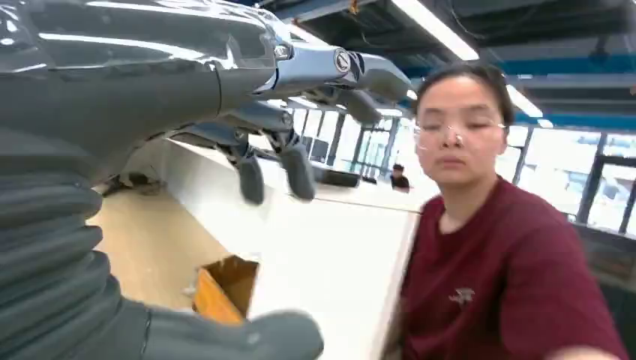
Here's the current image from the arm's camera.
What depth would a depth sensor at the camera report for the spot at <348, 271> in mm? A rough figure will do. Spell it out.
three hundred thirty-eight millimetres
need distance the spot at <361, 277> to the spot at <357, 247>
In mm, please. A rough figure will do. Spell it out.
thirty-six millimetres
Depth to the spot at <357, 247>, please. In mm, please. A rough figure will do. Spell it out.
three hundred thirty-eight millimetres
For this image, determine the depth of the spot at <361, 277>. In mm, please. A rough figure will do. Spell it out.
three hundred forty-eight millimetres
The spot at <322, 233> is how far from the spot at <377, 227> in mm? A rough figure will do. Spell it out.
sixty-nine millimetres
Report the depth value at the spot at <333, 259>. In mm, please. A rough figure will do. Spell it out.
three hundred twenty-five millimetres
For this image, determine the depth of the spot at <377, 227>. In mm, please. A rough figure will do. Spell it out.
three hundred forty-seven millimetres
